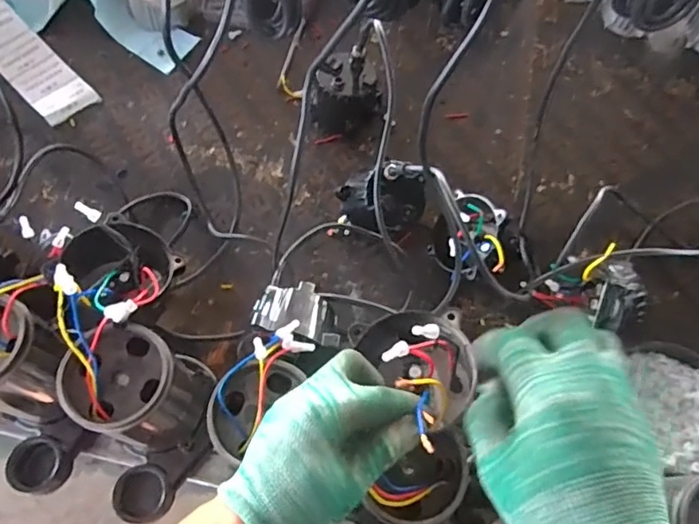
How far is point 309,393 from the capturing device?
36.0cm

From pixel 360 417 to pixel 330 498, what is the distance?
0.052m

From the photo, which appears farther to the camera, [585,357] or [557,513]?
[585,357]

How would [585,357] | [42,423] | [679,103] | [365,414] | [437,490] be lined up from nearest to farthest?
[585,357]
[365,414]
[437,490]
[42,423]
[679,103]

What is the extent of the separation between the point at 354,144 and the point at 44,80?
1.528 ft

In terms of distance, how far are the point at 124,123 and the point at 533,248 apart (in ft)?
1.941

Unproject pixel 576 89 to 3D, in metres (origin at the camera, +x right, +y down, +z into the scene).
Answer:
(0.347, -0.263, 0.822)

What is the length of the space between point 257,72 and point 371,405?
0.626 metres

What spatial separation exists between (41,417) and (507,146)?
69.3cm

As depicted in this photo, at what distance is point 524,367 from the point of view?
0.298m

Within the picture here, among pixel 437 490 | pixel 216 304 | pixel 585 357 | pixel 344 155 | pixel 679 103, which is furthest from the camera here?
pixel 679 103

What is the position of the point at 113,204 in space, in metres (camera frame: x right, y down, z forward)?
(-0.313, -0.077, 0.714)

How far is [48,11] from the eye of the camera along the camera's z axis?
0.821 meters

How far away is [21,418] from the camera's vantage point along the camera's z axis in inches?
22.60

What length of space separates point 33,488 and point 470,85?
76.7cm

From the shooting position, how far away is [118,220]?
508mm

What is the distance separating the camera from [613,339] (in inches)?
12.84

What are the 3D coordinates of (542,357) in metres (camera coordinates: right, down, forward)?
(0.107, 0.053, 0.300)

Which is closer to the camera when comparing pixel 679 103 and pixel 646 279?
pixel 646 279

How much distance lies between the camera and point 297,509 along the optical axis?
12.75 inches

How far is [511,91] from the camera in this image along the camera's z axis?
824 mm

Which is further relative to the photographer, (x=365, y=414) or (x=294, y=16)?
(x=294, y=16)

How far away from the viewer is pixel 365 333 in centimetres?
41.9
